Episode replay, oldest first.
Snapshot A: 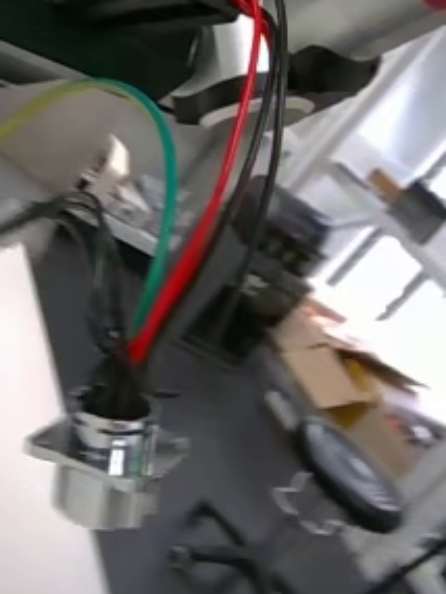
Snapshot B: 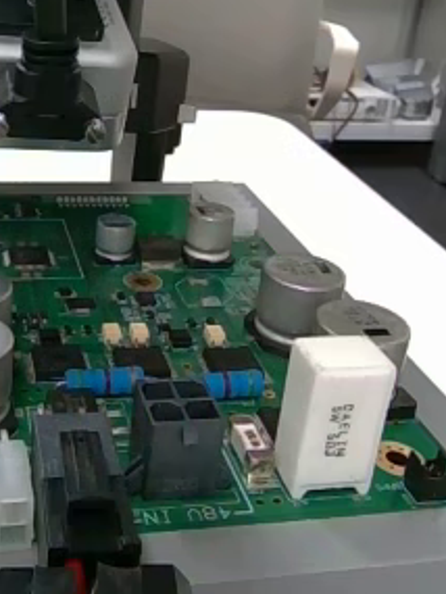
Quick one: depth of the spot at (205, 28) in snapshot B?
5.3 ft
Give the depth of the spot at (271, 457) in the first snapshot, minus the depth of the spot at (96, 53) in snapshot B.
9.2 ft
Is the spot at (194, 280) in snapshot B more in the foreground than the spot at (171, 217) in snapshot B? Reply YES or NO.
YES
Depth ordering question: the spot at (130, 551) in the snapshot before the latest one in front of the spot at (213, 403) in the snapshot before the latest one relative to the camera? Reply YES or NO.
YES
